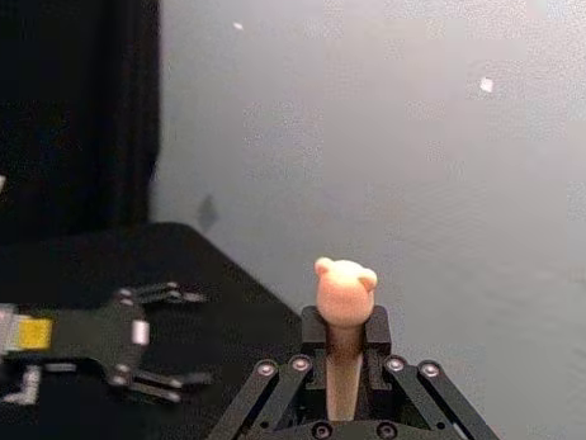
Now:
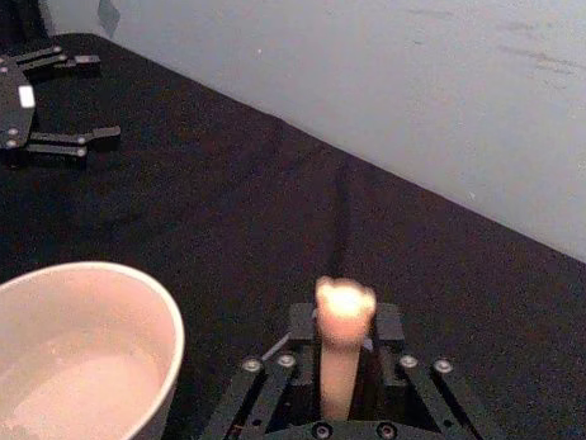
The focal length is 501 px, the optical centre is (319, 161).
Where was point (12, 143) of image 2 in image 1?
[120, 380]
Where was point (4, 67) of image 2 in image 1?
[127, 299]
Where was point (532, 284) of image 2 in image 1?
out of view
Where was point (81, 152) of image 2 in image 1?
[174, 397]
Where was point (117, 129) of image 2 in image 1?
[208, 377]
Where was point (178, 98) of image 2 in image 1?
[254, 309]
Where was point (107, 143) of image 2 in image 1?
[194, 386]
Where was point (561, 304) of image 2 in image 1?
out of view
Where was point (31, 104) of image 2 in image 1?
[141, 340]
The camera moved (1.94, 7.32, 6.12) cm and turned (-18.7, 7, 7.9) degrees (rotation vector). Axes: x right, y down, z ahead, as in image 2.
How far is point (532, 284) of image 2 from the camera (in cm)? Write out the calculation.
In image 1: out of view, so can't triangulate
Estimated depth ≈ 39.9 cm
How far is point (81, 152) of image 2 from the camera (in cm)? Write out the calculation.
In image 1: (174, 397)
Lens distortion: small
Corrected for the turn = (174, 397) rotated by (18.7, -7, -7.9) degrees = (144, 244)
Disparity in y = 244 - 152 = 92 px
Pixels from centre = 244 - 161 = 83 px
Depth = (focal length · move down - pixels from centre · move ahead) / disparity = (501 · 7.32 - 83 · 6.12) / 92 = (3667.32 - 507.96) / 92 = 3159.36 / 92 = 34.3 cm
